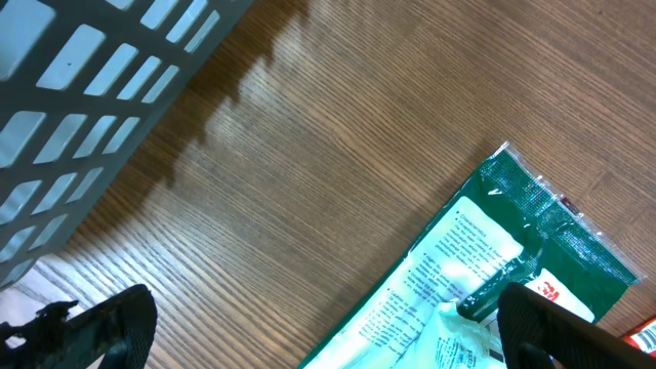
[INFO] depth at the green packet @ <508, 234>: 221 millimetres
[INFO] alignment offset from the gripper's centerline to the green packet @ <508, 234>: Right: 120 millimetres / down: 55 millimetres
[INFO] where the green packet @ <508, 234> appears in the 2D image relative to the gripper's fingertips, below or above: Above
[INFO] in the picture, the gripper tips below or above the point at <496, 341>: Above
